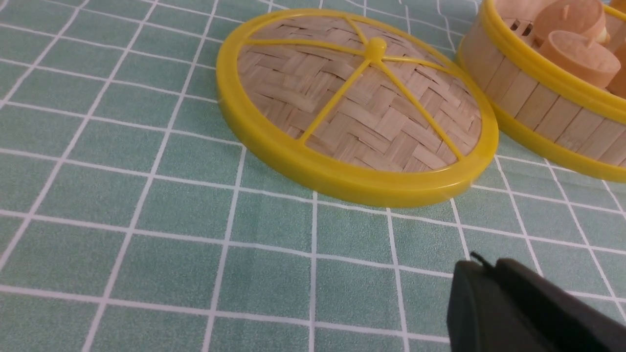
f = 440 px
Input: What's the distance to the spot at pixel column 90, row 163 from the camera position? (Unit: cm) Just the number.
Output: 24.9
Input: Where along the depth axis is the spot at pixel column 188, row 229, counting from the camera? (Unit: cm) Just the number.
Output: 23.5
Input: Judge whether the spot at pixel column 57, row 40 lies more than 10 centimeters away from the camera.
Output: Yes.
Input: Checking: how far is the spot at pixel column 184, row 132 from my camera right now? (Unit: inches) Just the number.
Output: 11.2
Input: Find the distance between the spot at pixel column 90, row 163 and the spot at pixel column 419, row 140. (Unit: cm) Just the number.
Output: 20.4
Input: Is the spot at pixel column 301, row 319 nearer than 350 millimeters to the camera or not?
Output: Yes.
